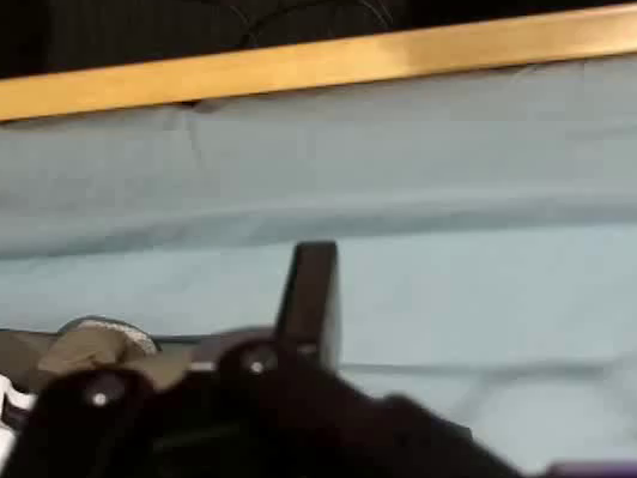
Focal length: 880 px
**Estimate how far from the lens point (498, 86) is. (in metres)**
0.486

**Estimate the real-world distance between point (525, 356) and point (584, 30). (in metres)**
0.196

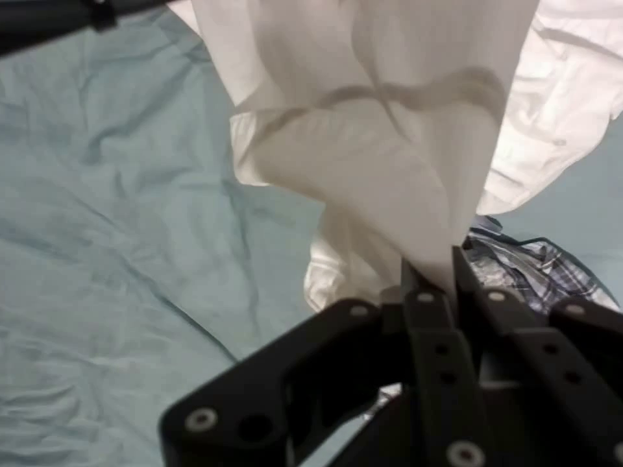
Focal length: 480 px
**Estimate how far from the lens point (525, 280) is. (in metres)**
0.494

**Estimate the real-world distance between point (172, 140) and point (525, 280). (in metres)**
0.427

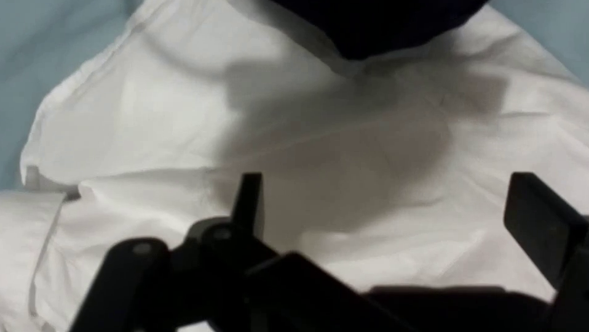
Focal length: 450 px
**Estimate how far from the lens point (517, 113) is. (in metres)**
0.263

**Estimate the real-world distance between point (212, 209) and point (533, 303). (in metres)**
0.197

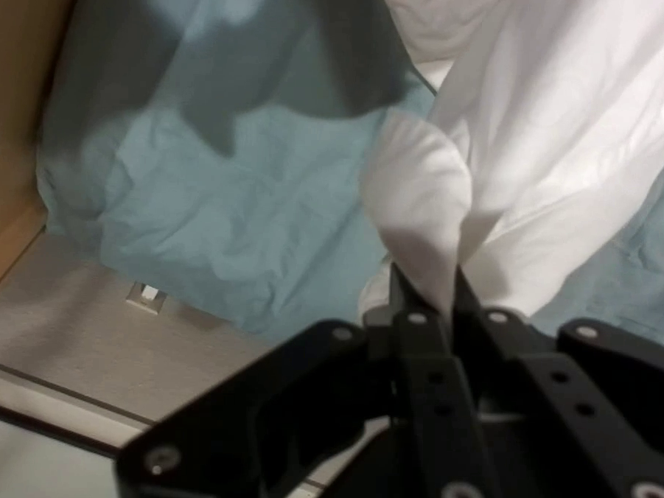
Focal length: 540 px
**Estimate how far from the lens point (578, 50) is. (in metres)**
0.158

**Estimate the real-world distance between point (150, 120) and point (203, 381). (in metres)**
0.648

